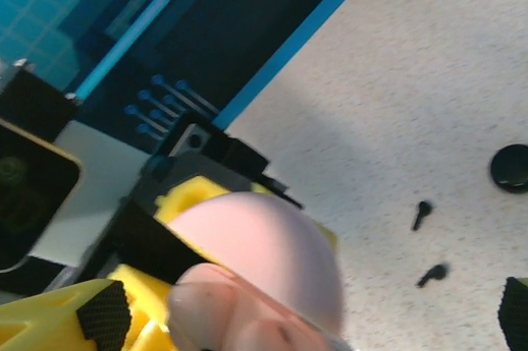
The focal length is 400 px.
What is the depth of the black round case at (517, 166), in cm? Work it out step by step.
Actual size ≈ 4.7 cm
Endpoints: (517, 143), (517, 193)
Size in pixels = 193 − 143 = 50 px
Distance from the camera = focal length × actual size ÷ size in pixels = 400 × 4.7 ÷ 50 = 37.6 cm
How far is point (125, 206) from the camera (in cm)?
14.3
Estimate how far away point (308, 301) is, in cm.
9.1
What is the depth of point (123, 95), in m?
0.696
